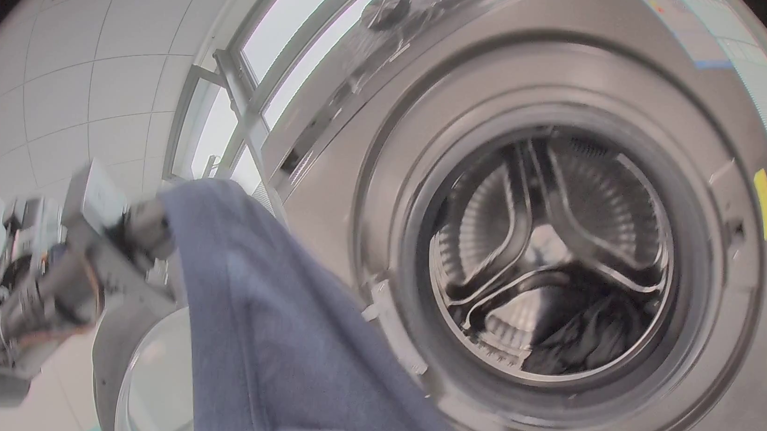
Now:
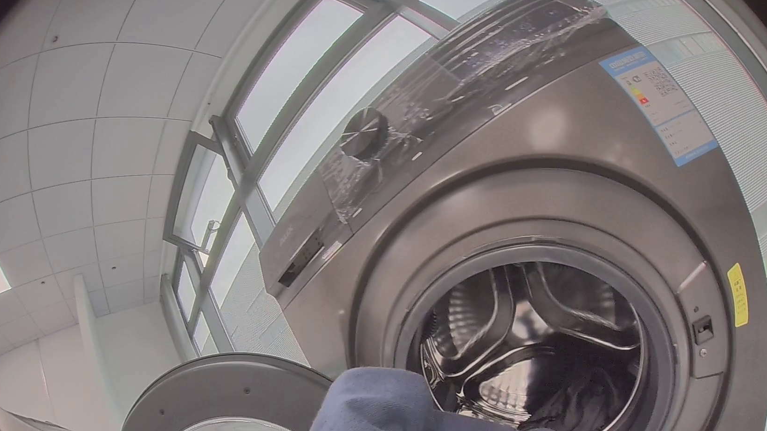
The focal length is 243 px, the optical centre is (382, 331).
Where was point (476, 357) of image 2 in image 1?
[486, 281]
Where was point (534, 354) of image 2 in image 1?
[549, 282]
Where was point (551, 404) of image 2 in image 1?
[565, 329]
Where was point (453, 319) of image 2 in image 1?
[463, 239]
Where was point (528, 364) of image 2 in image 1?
[542, 293]
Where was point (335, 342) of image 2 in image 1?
[335, 229]
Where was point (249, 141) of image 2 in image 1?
[254, 72]
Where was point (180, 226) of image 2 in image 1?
[180, 164]
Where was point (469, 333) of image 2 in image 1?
[479, 257]
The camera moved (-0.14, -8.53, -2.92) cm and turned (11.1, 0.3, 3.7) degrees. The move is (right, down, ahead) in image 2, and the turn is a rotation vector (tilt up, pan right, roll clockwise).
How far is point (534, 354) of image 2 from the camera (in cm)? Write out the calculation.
Match in image 1: (549, 282)
Lens distortion: too large to triangulate
Depth ≈ 46.1 cm
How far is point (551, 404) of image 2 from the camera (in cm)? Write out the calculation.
Match in image 1: (565, 329)
Lens distortion: too large to triangulate
Depth ≈ 35.6 cm
